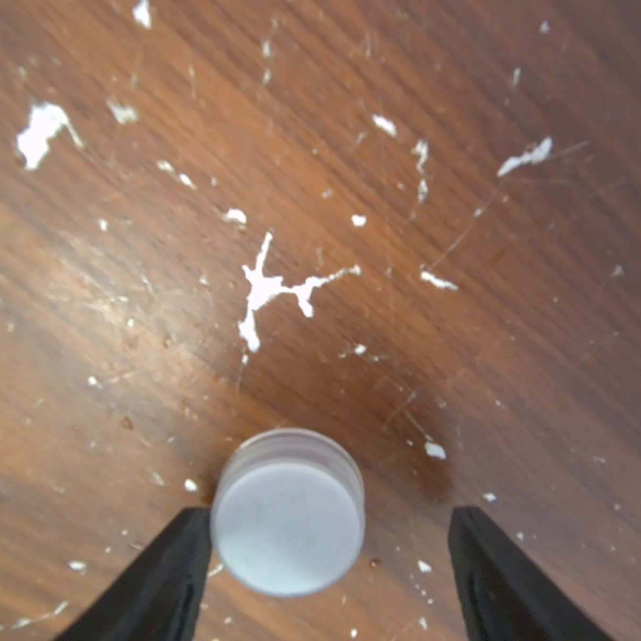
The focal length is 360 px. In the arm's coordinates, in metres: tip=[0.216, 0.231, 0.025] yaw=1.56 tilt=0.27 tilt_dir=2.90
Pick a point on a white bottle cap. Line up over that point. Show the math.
White bottle cap: at (288, 508)
Spot straight below the gripper: (317, 527)
Error right in the picture ≈ -0.007 m
Error up in the picture ≈ 0.009 m
Picture right, in the arm's axes = (cos(yaw), sin(yaw)) = (cos(1.56), sin(1.56)) = (0.011, 1.000)
Picture up, in the arm's axes = (-sin(yaw), cos(yaw)) = (-1.000, 0.011)
Move = error right · picture right + error up · picture up = -0.007 · (0.011, 1.000) + 0.009 · (-1.000, 0.011) = (-0.009, -0.007) m
Goal = tip + move = (0.216, 0.231) + (-0.009, -0.007) = (0.207, 0.224) m
Length of the move = √((-0.009)² + (-0.007)²) = 0.011 m
Lined up already (within 0.02 m)? 0.011 < 0.02, so yes
